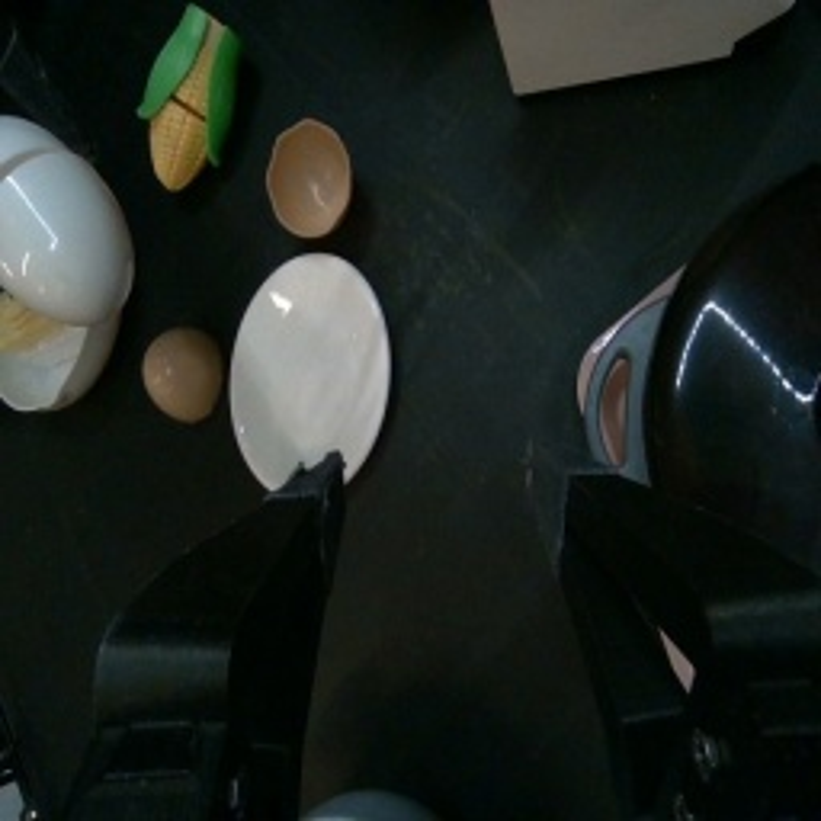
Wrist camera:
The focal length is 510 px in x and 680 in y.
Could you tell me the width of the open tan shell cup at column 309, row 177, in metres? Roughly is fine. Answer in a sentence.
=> The width of the open tan shell cup at column 309, row 177 is 0.05m.
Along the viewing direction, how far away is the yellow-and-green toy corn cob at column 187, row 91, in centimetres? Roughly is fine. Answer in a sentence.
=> From the viewpoint of this photo, the yellow-and-green toy corn cob at column 187, row 91 is 29cm away.
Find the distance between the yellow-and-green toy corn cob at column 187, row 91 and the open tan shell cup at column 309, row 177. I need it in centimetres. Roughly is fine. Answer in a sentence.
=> The straight-line distance between the yellow-and-green toy corn cob at column 187, row 91 and the open tan shell cup at column 309, row 177 is 9cm.
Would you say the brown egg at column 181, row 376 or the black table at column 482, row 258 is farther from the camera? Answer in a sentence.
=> Between the brown egg at column 181, row 376 and the black table at column 482, row 258, the greater distance from the camera belongs to the brown egg.
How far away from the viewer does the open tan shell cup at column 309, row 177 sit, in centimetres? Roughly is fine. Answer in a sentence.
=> From the viewpoint of this photo, the open tan shell cup at column 309, row 177 is 27cm away.
